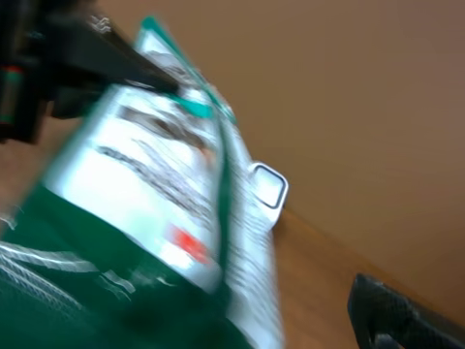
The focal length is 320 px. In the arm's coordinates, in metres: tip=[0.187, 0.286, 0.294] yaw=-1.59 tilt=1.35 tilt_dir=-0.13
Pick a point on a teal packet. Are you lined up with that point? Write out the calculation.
Teal packet: at (100, 274)
Going straight down, the gripper lands at: (191, 295)
Offset right in the image ≈ -0.028 m
Offset up in the image ≈ -0.001 m
Image right, in the arm's axes = (cos(yaw), sin(yaw)) = (cos(-1.59), sin(-1.59)) = (-0.019, -1.000)
Image up, in the arm's axes = (-sin(yaw), cos(yaw)) = (1.000, -0.019)
Move = offset right × image right + offset up × image up = -0.028 × (-0.019, -1.000) + (-0.001) × (1.000, -0.019) = (0.000, 0.028) m
Target = tip + move = (0.187, 0.286) + (0.000, 0.028) = (0.187, 0.314) m
Distance to move = √(0.000² + 0.028²) = 0.028 m
Lined up (within 0.02 m)? 0.028 ≥ 0.02, so no
